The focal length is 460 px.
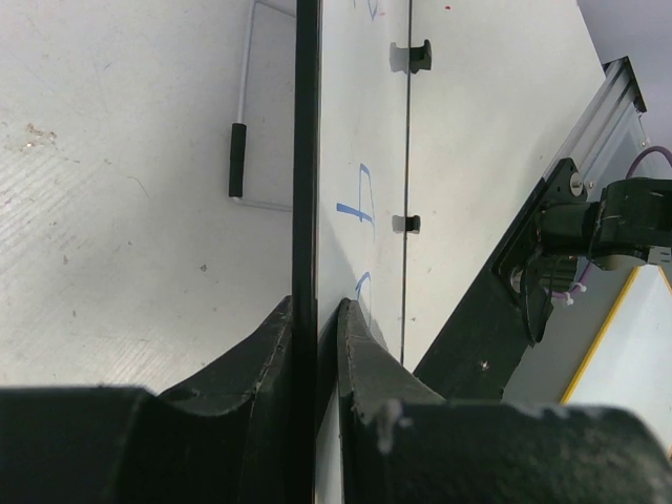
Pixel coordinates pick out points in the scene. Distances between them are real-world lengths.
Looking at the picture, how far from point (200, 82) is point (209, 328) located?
0.172m

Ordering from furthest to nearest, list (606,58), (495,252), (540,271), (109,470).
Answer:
(606,58) > (540,271) > (495,252) > (109,470)

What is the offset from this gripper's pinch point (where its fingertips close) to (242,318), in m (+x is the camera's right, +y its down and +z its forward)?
(-0.064, 0.031, 0.189)

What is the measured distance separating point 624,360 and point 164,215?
683mm

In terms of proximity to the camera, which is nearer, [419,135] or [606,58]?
[419,135]

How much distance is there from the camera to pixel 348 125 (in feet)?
0.467

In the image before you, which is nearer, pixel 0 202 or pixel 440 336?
pixel 0 202

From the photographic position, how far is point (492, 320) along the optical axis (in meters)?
0.503

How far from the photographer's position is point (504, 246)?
1.680 feet

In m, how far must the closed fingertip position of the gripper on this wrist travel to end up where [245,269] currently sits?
0.199

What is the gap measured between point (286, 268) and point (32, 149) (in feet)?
0.600

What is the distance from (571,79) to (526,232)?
0.222m

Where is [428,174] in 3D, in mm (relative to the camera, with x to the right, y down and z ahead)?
(90, -75, 442)

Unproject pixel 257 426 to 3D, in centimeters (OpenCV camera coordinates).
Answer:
(-1.2, 2.7, 7.1)

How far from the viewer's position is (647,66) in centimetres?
63.8

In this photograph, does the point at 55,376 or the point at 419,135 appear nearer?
the point at 55,376

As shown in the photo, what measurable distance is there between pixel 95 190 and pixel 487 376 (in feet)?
1.396

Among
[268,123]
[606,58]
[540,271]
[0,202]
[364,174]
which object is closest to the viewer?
[364,174]

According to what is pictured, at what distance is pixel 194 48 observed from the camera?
31.2 cm

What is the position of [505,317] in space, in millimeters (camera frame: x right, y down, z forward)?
(193, 75, 516)

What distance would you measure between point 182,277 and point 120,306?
43mm

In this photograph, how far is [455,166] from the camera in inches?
18.20

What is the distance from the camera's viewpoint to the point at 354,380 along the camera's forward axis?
0.275 ft

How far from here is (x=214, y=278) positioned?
1.067 feet

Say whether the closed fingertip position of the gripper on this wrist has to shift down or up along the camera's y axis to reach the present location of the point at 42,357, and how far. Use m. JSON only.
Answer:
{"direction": "down", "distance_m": 0.044}

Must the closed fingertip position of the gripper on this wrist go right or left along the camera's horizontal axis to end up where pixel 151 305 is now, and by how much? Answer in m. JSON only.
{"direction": "left", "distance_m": 0.117}

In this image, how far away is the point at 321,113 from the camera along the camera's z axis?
0.111 m
